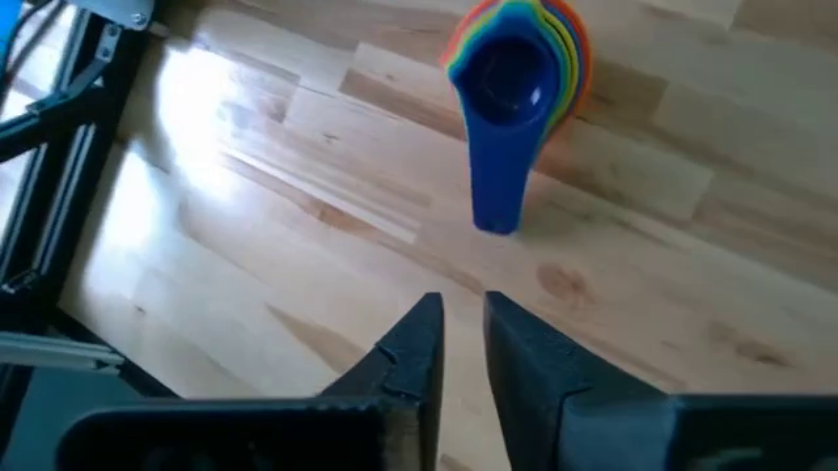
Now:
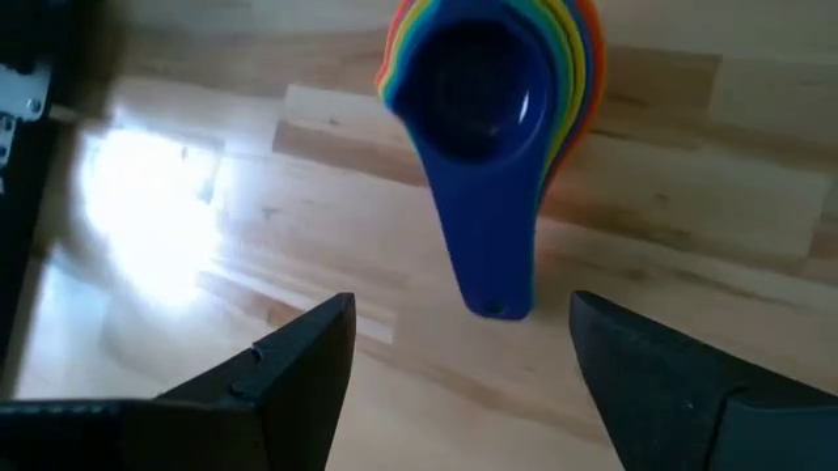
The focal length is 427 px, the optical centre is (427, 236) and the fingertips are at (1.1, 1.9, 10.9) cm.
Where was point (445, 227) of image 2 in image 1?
[472, 167]
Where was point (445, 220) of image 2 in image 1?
[473, 162]
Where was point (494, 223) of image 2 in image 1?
[504, 166]
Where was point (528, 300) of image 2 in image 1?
[514, 223]
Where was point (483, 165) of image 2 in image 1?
[504, 128]
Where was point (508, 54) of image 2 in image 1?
[533, 62]
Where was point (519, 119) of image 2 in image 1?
[532, 103]
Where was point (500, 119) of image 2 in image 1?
[520, 101]
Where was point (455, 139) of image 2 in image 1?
[489, 109]
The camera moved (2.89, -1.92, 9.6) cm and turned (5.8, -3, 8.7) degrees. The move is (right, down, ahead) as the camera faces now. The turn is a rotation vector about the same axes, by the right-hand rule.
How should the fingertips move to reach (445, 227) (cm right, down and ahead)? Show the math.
Same point in image 1: (472, 167)
Lens distortion: small
Corrected for the turn = (472, 167) rotated by (-5.8, 3, -8.7) degrees = (486, 203)
Disparity in x = 486 - 445 = 41 px
Pixels from centre = 486 - 427 = 59 px
Depth = (focal length * move right - pixels from centre * move ahead) / disparity = (427 * 2.89 - 59 * 9.6) / 41 = (1234.03 - 566.4) / 41 = 667.63 / 41 = 16.3 cm
Right of the camera = (x - centre x) * depth / focal length = (445 - 427) * 16.3 / 427 = 0.7 cm
Down from the camera = (y - centre y) * depth / focal length = (227 - 236) * 16.3 / 427 = -0.3 cm
From the fingertips = (right, down, depth) - fingertips = (0.7, -0.3, 16.3) - (1.1, 1.9, 10.9) = (-0.4, -2.2, 5.4) cm
Between the fingers? no
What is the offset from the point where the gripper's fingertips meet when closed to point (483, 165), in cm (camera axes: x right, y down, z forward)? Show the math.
Same point in image 1: (504, 128)
Lens distortion: small
Corrected for the turn = (504, 128) rotated by (-5.8, 3, -8.7) degrees = (511, 160)
Disparity in x = 511 - 483 = 28 px
Pixels from centre = 511 - 427 = 84 px
Depth = (focal length * move right - pixels from centre * move ahead) / disparity = (427 * 2.89 - 84 * 9.6) / 28 = (1234.03 - 806.4) / 28 = 427.63 / 28 = 15.3 cm
Right of the camera = (x - centre x) * depth / focal length = (483 - 427) * 15.3 / 427 = 2.0 cm
Down from the camera = (y - centre y) * depth / focal length = (165 - 236) * 15.3 / 427 = -2.5 cm
From the fingertips = (right, down, depth) - fingertips = (2.0, -2.5, 15.3) - (1.1, 1.9, 10.9) = (0.9, -4.4, 4.4) cm
Between the fingers? no
